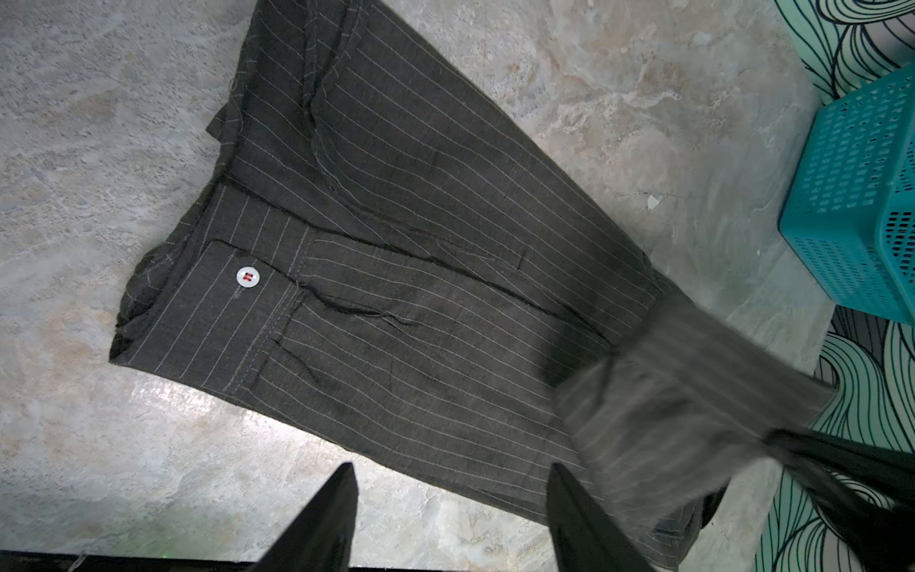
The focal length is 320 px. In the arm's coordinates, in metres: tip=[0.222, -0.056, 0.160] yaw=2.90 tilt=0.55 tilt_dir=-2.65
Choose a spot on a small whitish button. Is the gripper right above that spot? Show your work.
Small whitish button: at (249, 277)
Where the gripper would land: (361, 349)
Offset right in the picture ≈ -0.065 m
Offset up in the picture ≈ 0.050 m
Picture right, in the arm's axes = (cos(yaw), sin(yaw)) = (cos(2.90), sin(2.90)) = (-0.971, 0.239)
Picture up, in the arm's axes = (-sin(yaw), cos(yaw)) = (-0.239, -0.971)
Move = offset right · picture right + offset up · picture up = -0.065 · (-0.971, 0.239) + 0.050 · (-0.239, -0.971) = (0.051, -0.064) m
Goal = tip + move = (0.222, -0.056) + (0.051, -0.064) = (0.273, -0.120) m
Length of the move = √(0.051² + (-0.064)²) = 0.082 m
Lined up (within 0.02 m)? 0.082 ≥ 0.02, so no
